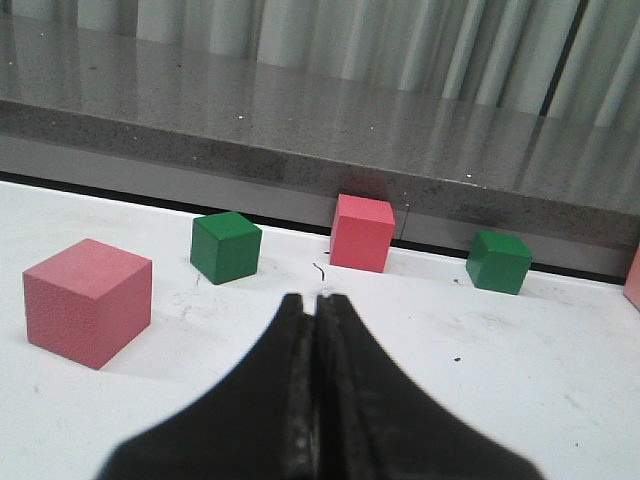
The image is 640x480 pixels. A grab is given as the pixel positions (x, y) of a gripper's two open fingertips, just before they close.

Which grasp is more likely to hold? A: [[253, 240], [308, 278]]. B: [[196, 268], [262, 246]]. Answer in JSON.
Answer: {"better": "B", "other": "slips"}

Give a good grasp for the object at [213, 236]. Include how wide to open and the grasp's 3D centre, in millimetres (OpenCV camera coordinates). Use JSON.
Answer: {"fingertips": [[185, 255], [264, 250]], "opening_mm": 77, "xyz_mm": [-91, 34, 473]}

